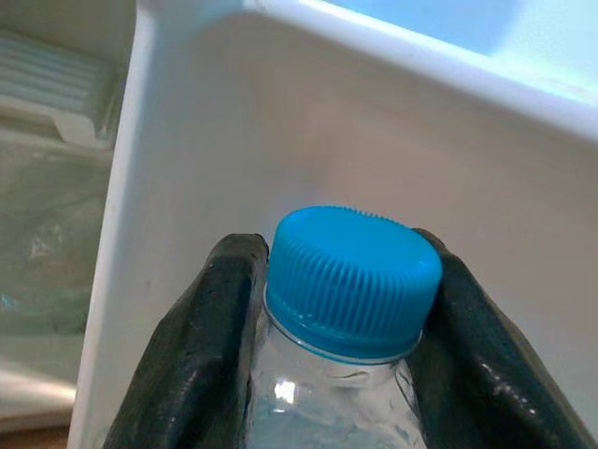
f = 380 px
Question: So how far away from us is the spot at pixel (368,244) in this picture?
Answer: Around 6.7 cm.

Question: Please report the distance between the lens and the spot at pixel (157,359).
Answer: Somewhere near 6.0 cm.

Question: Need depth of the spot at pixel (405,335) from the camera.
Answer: Its depth is about 6.4 cm.

